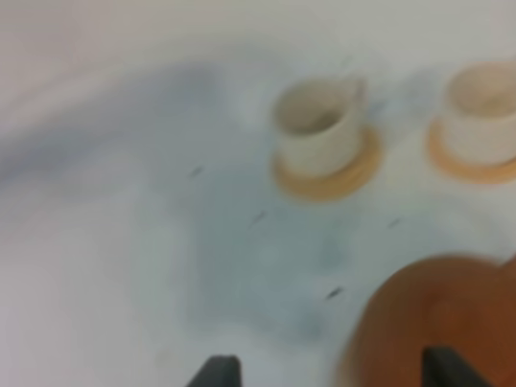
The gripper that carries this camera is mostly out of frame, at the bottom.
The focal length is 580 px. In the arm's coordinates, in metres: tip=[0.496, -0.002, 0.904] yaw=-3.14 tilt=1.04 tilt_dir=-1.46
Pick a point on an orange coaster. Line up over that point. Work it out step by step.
Orange coaster: pixel (488, 173)
Spot straight below the gripper: below the picture
Error right in the picture ~ 0.083 m
Error up in the picture ~ 0.185 m
Picture right, in the arm's axes = (cos(yaw), sin(yaw)) = (cos(-3.14), sin(-3.14)) = (-1.000, -0.002)
Picture up, in the arm's axes = (-sin(yaw), cos(yaw)) = (0.002, -1.000)
Move = error right * picture right + error up * picture up = 0.083 * (-1.000, -0.002) + 0.185 * (0.002, -1.000) = (-0.083, -0.185) m
Target = tip + move = (0.496, -0.002) + (-0.083, -0.185) = (0.413, -0.187) m
Distance to move = sqrt((-0.083)**2 + (-0.185)**2) = 0.203 m
Lined up before moving (within 0.02 m)? 0.203 >= 0.02, so no
